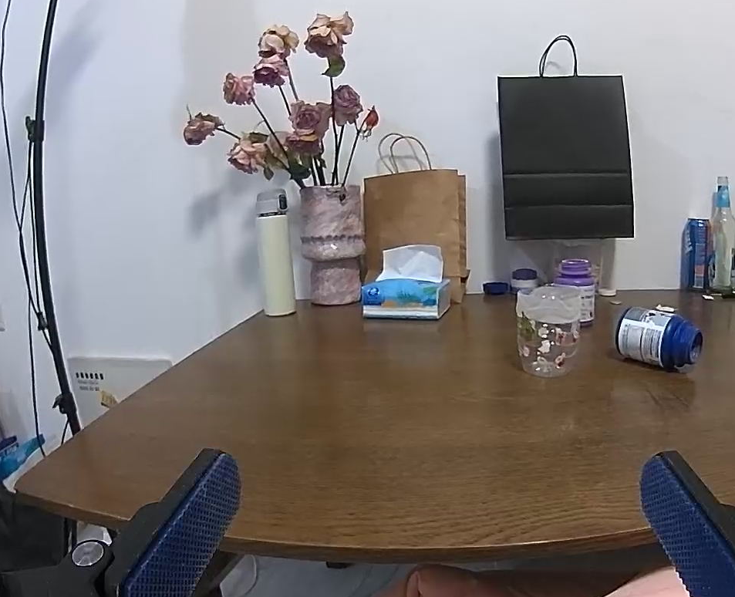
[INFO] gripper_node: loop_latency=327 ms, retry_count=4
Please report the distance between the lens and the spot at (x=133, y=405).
around 49.4 centimetres
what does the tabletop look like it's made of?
It looks like brown wood or a wood-grain laminate.
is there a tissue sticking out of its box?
yes, a white one
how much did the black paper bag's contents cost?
can't tell from the photo
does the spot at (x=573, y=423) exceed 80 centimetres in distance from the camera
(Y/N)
N
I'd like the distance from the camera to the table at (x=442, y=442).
around 37.4 centimetres
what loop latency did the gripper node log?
The logged loop latency is 327 ms.
